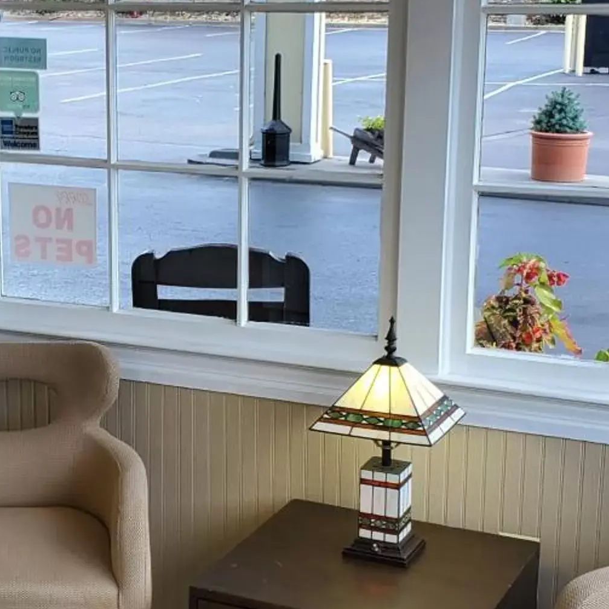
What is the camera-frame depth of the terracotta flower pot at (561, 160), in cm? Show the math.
Edges: (530, 156), (588, 156)
Real size across the line of sight ≈ 12.1 cm
Apparent size = 588 - 530 = 58 px
Focal length ≈ 1420 px
Distance = focal length · real size / apparent size = 1420 · 12.1 / 58 = 296.2 cm
